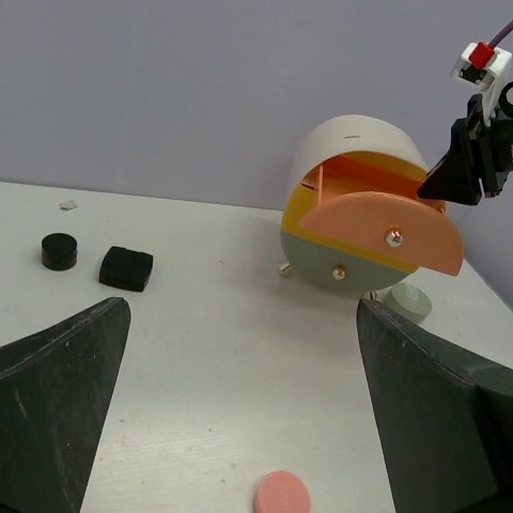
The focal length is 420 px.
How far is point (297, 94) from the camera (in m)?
0.71
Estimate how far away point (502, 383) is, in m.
0.07
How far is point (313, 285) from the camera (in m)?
0.71
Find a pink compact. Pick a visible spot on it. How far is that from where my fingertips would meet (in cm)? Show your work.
Where the fingertips would meet: at (240, 307), depth ~ 14.9 cm
Pink compact: at (283, 494), depth ~ 41.8 cm
Ahead = object depth - fingertip depth = 41.8 - 14.9 = 26.9 cm
Right of the fingertips ~ 3.3 cm
Down from the fingertips ~ 21.8 cm
Total distance = sqrt(ahead**2 + right**2 + down**2) = sqrt(26.9**2 + 3.3**2 + 21.8**2) = 34.8 cm
